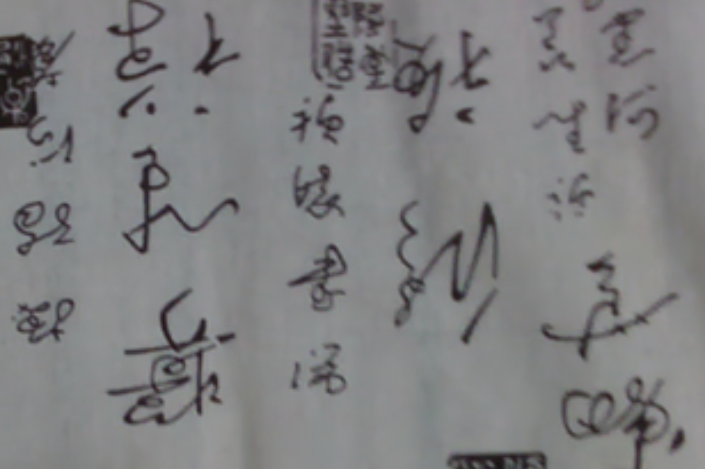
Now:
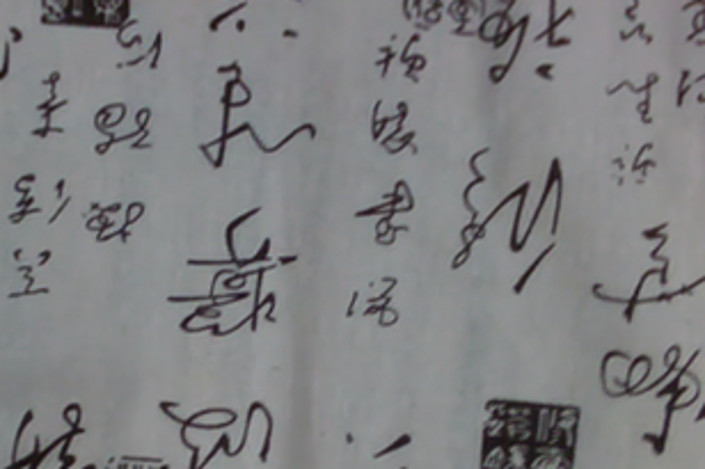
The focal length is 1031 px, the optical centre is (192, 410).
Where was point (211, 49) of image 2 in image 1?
[124, 135]
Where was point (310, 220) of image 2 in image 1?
[243, 296]
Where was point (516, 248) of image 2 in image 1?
[458, 297]
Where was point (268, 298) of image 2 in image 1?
[211, 379]
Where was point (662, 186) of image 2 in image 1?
[603, 215]
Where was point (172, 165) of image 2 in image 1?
[98, 257]
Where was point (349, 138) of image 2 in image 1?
[272, 208]
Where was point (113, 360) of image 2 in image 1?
[60, 463]
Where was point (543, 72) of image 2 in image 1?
[464, 115]
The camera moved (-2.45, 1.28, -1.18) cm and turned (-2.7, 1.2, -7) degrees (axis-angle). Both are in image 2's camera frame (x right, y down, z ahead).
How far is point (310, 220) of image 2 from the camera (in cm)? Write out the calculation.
Same point in image 1: (243, 296)
Lens distortion: small
Without the rotation = (243, 296) rotated by (2.7, -1.2, 7) degrees = (238, 253)
Shift in x = 238 − 310 = -72 px
Pixels from centre = 238 − 192 = 46 px
Depth = (focal length × move right − pixels from centre × move ahead) ÷ shift = (1031 × (-2.45) − 46 × (-1.18)) ÷ (-72) = (-2525.95 − (-54.28)) ÷ (-72) = -2471.67 ÷ (-72) = 34.3 cm
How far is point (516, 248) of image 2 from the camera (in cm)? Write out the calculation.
Same point in image 1: (458, 297)
Lens distortion: small
Without the rotation = (458, 297) rotated by (2.7, -1.2, 7) degrees = (451, 280)
Shift in x = 451 − 516 = -65 px
Pixels from centre = 451 − 192 = 259 px
Depth = (focal length × move right − pixels from centre × move ahead) ÷ shift = (1031 × (-2.45) − 259 × (-1.18)) ÷ (-65) = (-2525.95 − (-305.62)) ÷ (-65) = -2220.33 ÷ (-65) = 34.2 cm
